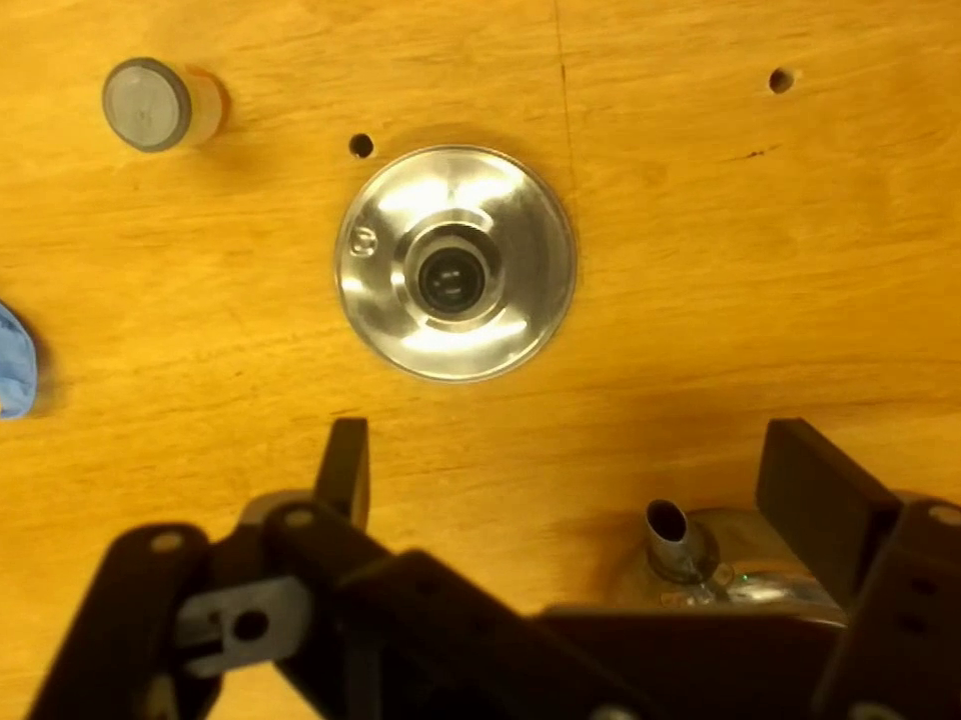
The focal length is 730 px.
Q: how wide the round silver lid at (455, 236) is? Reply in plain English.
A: A grasp on the round silver lid at (455, 236) requires a jaw opening of about 0.093 metres.
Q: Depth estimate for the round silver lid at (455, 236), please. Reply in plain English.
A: Along the camera's viewing axis, the round silver lid at (455, 236) is 0.274 metres out.
